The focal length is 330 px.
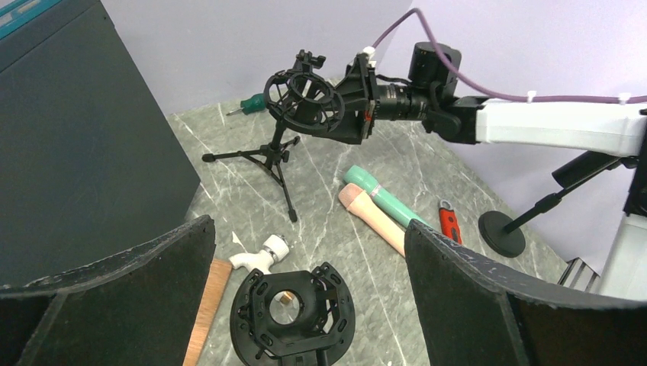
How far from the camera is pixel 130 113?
0.364 m

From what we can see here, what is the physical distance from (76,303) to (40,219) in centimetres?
27.4

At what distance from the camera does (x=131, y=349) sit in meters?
0.083

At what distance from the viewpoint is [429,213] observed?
0.688m

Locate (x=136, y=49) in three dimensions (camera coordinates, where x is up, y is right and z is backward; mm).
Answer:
(206, -285, -498)

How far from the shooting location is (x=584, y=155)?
1.712ft

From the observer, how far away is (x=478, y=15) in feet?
2.385

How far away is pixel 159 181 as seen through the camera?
41.8cm

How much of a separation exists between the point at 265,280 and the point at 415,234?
163 millimetres

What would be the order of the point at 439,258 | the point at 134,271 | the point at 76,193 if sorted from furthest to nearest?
the point at 76,193 > the point at 439,258 > the point at 134,271

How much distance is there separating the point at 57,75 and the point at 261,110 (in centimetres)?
44.3

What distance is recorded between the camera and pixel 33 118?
260 millimetres

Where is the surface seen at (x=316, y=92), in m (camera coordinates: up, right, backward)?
(0.107, -0.007, -0.380)

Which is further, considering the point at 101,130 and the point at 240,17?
the point at 240,17

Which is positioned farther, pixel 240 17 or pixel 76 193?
pixel 240 17

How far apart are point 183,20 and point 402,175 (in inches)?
20.06

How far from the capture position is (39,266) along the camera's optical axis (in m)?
0.267

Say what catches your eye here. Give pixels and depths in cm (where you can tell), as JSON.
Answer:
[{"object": "green-handled screwdriver", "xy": [247, 104], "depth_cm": 67.5}, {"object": "empty shock mount", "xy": [294, 309]}]
